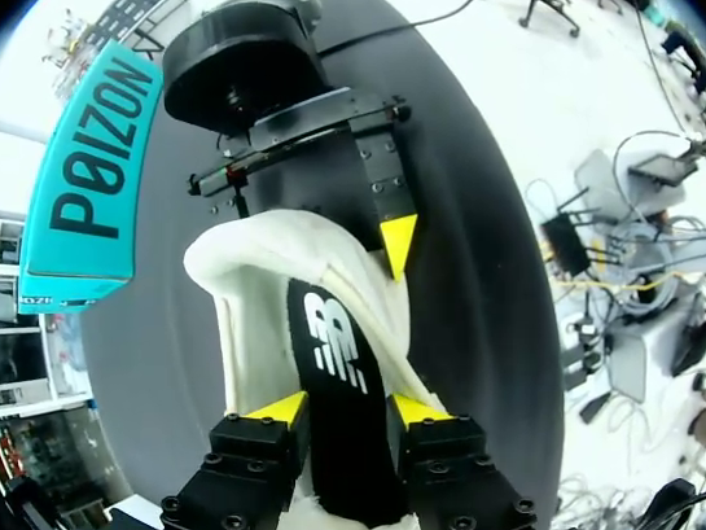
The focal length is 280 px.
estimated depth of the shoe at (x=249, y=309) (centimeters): 12
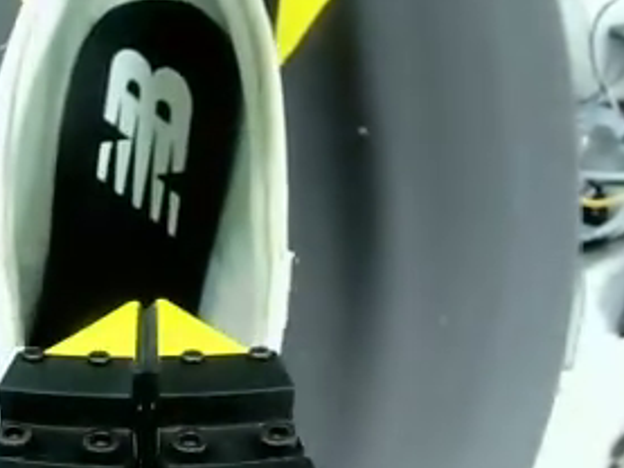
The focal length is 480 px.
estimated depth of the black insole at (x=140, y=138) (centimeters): 15
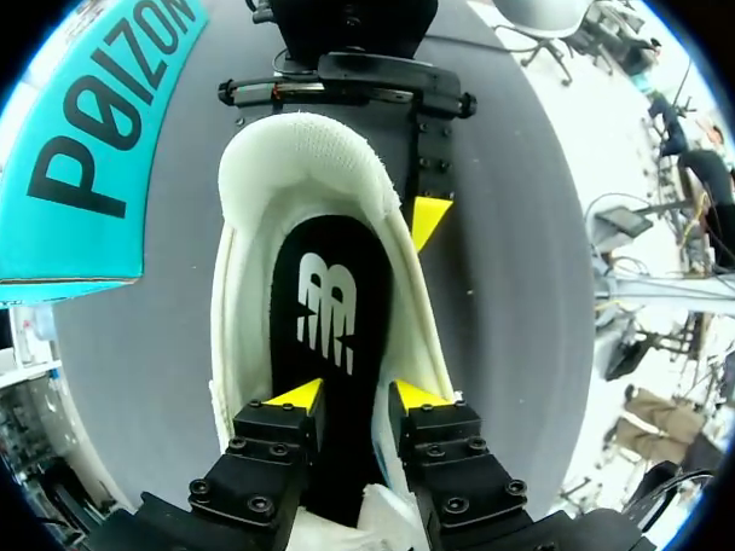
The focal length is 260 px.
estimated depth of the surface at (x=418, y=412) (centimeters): 8
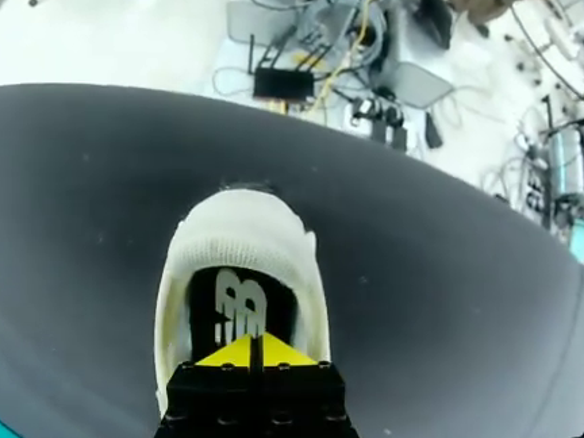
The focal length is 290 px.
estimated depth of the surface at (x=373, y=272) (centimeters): 21
